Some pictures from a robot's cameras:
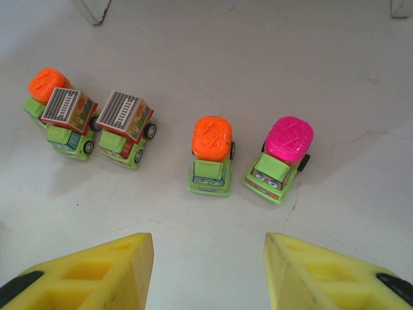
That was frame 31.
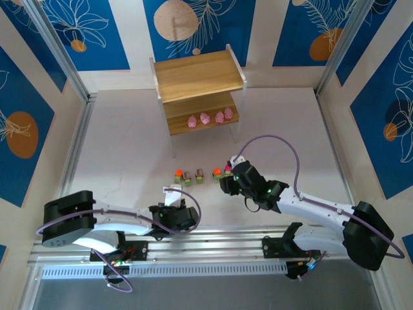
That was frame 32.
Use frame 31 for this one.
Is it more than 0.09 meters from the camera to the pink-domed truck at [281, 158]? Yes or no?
yes

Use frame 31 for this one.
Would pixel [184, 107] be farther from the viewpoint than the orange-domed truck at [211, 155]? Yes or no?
yes

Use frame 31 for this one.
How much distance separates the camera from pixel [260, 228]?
0.172 meters

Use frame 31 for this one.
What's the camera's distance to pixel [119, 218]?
0.195 meters

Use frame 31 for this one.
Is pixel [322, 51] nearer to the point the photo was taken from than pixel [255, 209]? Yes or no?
no

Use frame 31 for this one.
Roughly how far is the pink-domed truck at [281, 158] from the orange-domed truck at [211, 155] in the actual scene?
0.043 meters

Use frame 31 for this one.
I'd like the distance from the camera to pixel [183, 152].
0.201 meters

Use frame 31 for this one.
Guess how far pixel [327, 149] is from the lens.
0.180 meters

